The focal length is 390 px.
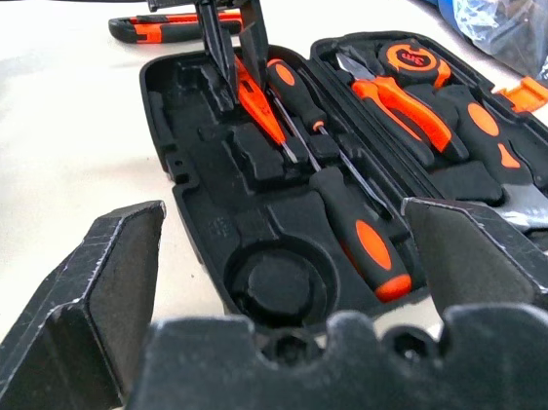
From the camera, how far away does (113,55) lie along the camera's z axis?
33.5 cm

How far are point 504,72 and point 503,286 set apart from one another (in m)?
0.43

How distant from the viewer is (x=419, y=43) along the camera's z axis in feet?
1.23

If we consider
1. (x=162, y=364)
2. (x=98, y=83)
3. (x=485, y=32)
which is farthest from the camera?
(x=485, y=32)

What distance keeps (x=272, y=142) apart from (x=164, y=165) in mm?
76

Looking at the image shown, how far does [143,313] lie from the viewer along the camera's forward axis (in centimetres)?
7.8

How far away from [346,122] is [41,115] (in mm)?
225

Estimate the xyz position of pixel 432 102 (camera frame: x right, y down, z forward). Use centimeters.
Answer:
(12.8, -8.3, 31.5)

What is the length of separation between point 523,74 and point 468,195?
0.796 ft

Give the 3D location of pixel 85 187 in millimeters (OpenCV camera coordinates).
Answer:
(-119, -11, 238)

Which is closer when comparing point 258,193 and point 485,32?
point 258,193

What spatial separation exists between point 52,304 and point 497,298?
7.3 centimetres

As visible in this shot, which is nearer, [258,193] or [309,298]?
[309,298]

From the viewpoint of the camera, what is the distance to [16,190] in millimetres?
230

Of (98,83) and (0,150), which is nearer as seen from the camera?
(0,150)

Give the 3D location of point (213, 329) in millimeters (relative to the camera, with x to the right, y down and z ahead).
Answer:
(-8, 16, 50)

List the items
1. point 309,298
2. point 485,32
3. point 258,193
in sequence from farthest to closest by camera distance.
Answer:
point 485,32 → point 258,193 → point 309,298

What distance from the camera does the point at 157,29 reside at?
0.35 meters

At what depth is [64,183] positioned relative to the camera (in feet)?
0.78

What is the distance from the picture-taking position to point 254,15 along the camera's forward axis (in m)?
0.27

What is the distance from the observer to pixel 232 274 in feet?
0.65

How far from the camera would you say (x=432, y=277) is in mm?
92
